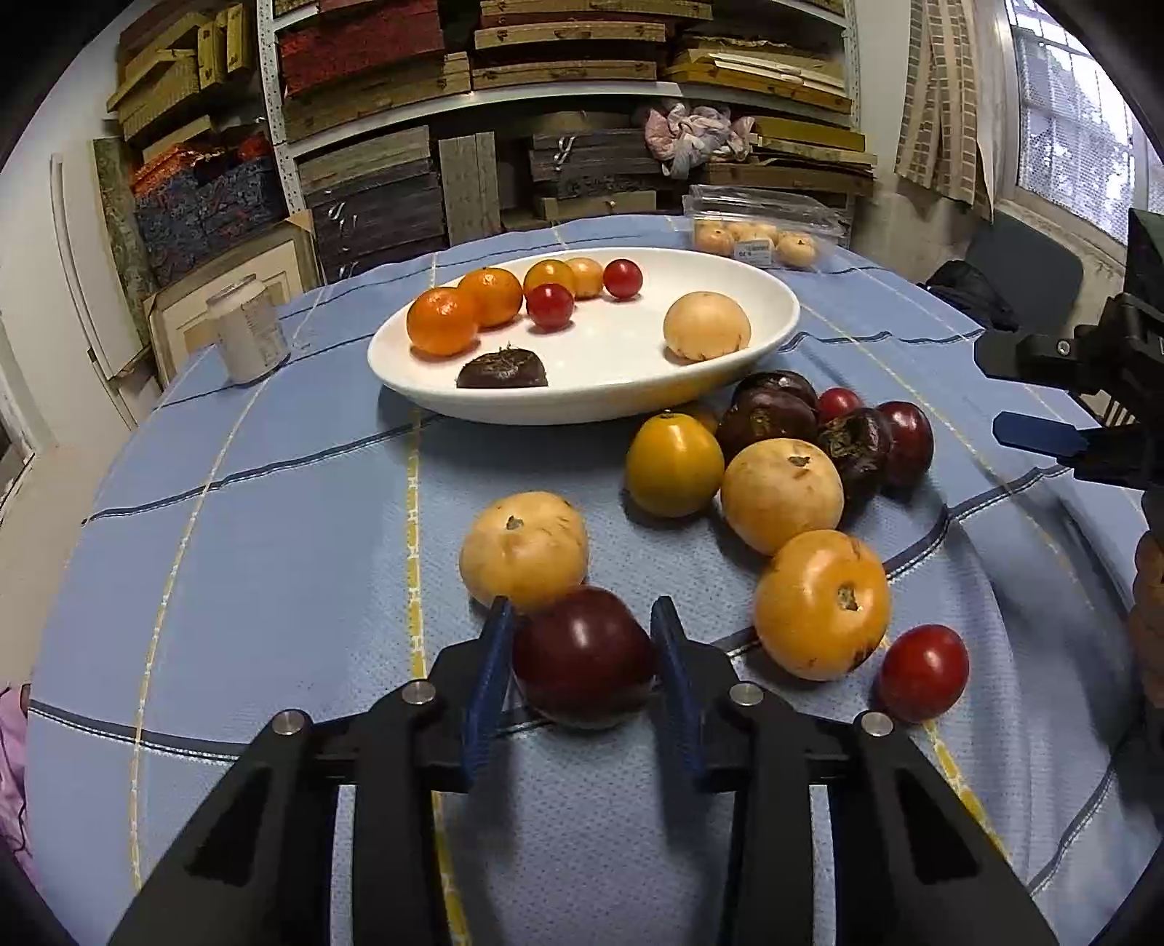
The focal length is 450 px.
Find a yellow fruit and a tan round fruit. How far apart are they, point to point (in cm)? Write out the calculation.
Yellow fruit: at (673, 464), depth: about 15.4 cm
Tan round fruit: at (523, 551), depth: about 12.7 cm
Gap in the image plane: about 5.5 cm
Depth gap = 15.4 - 12.7 = 2.7 cm
Total distance = sqrt(gap in the image plane^2 + depth gap^2) = sqrt(5.5^2 + 2.7^2) = 6.1 cm
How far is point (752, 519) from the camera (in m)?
0.14
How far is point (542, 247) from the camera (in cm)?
47.7
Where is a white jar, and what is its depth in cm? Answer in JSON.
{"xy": [247, 335], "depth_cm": 28.4}
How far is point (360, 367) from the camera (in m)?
0.29
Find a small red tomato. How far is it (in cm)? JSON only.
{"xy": [922, 671], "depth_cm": 9.6}
